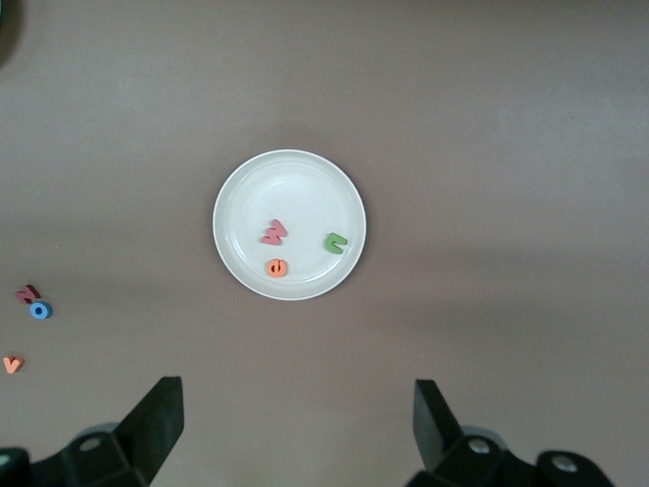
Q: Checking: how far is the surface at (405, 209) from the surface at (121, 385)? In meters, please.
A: 0.494
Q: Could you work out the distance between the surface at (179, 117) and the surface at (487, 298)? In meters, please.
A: 0.482
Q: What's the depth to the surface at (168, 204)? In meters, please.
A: 0.535
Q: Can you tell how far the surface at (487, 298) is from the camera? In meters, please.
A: 0.550
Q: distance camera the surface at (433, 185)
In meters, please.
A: 0.520
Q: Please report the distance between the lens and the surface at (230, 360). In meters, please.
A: 0.581
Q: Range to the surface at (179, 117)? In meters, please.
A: 0.510
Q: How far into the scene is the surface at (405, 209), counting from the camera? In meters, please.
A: 0.528
